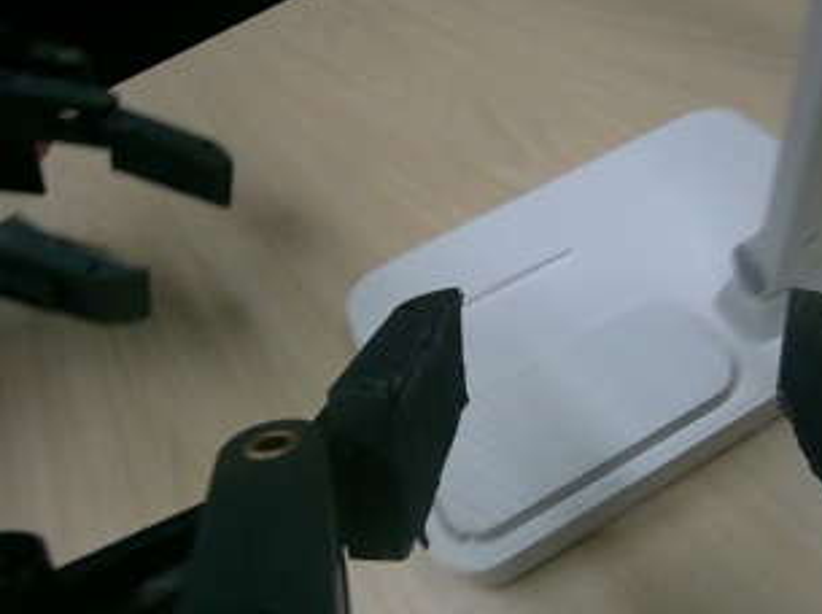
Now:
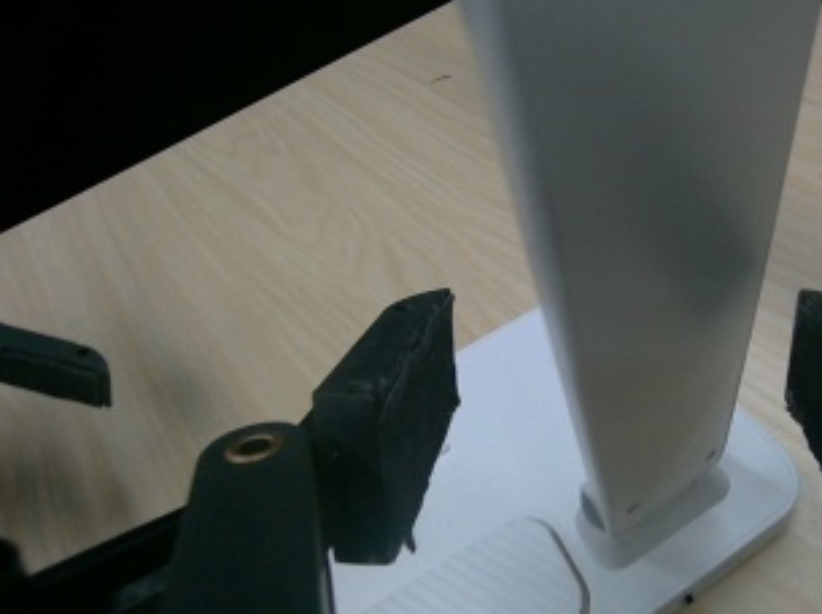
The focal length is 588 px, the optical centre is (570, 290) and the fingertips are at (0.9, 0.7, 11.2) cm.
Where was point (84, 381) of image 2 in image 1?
[209, 171]
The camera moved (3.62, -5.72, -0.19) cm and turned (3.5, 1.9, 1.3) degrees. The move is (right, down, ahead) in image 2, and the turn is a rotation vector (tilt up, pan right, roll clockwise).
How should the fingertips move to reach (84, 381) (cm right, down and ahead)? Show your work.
Match in image 1: (209, 171)
Lens distortion: small
Without the rotation = (209, 171) rotated by (-3.5, -1.9, -1.3) degrees = (183, 214)
Shift in y = 214 - 381 = -167 px
Pixels from centre = 214 - 290 = -76 px
Depth = (focal length * move down - pixels from centre * move ahead) / shift = (588 * (-5.72) - (-76) * (-0.19)) / (-167) = (-3363.36 - 14.44) / (-167) = -3377.8 / (-167) = 20.2 cm
Right of the camera: about -16.9 cm
Down from the camera: about 3.2 cm
From the fingertips = (right, down, depth) - fingertips = (-16.9, 3.2, 20.2) - (0.9, 0.7, 11.2) = (-17.8, 2.5, 9.0) cm
Would the fingertips close on that exact spot? no
